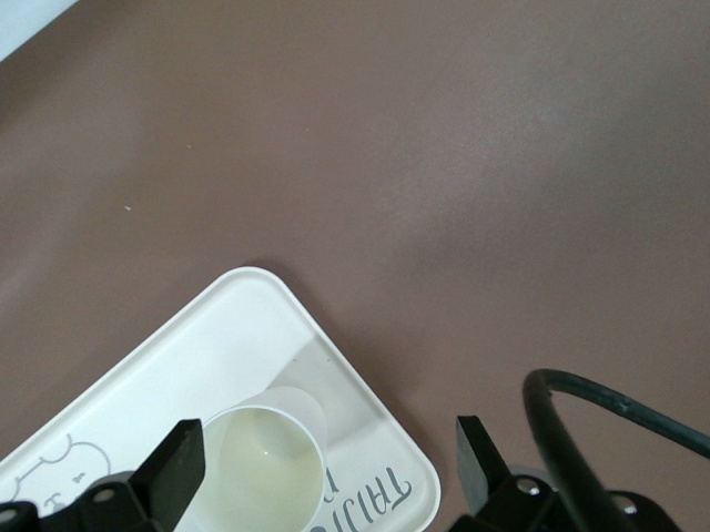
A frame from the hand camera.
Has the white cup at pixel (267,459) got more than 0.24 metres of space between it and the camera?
Yes.
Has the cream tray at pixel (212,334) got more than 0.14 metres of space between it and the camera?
Yes.
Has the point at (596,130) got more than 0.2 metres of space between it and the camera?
Yes.
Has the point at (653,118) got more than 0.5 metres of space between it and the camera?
No.
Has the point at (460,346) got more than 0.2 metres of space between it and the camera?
Yes.
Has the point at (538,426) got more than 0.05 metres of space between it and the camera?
Yes.
